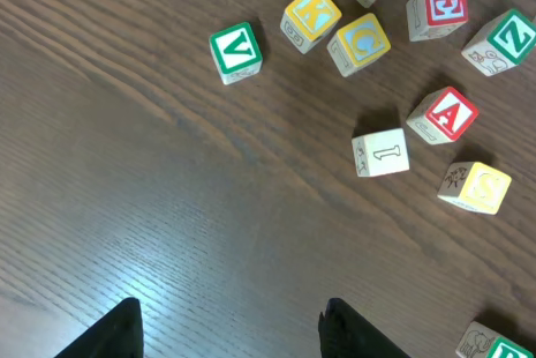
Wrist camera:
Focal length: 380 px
Q1. alignment move for the block at column 311, row 15 (centimetres)?
A1. Right: 5.9 centimetres and up: 6.5 centimetres

Q2. How far is the fingertip position from the yellow-faced cube at column 475, row 185 (centimetres)?
A2. 24.8 centimetres

Q3. i need the depth for the block at column 311, row 15
[centimetres]
A3. 26.3 centimetres

